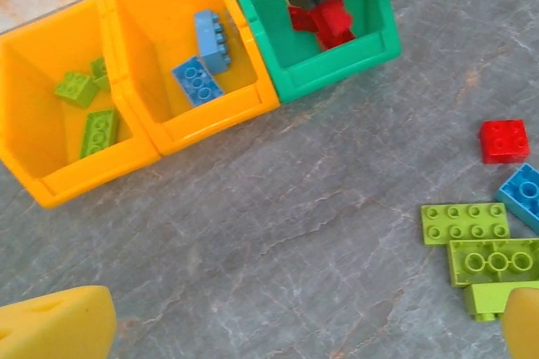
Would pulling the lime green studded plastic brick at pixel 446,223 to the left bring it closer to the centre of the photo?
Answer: Yes.
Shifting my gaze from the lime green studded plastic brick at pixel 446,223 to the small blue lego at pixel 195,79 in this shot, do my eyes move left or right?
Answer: Left.
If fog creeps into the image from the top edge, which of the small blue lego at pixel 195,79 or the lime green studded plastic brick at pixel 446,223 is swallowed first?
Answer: The small blue lego.
